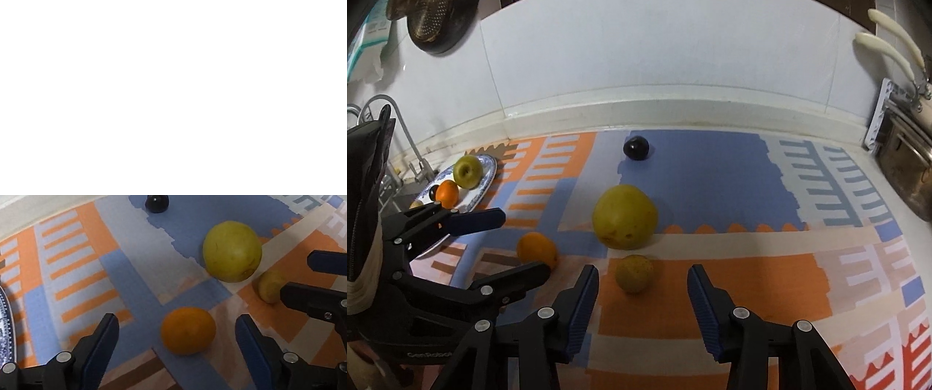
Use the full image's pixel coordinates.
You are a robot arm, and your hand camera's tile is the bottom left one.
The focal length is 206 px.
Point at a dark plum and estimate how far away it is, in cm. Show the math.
Pixel: (156, 200)
Edge pixels: (144, 201), (169, 201)
Apparent span = 169 - 144 = 25 px
Physical span: about 2.8 cm
Depth = focal length * physical span / apparent span = 206 * 2.8 / 25 = 23.1 cm
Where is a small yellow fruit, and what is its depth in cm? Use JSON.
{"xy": [270, 286], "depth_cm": 14.8}
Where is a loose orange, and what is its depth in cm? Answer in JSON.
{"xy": [188, 330], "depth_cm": 11.8}
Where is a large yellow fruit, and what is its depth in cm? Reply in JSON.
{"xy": [232, 251], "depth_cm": 14.7}
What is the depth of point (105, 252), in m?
0.195
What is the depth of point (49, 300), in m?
0.155
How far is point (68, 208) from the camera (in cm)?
24.7
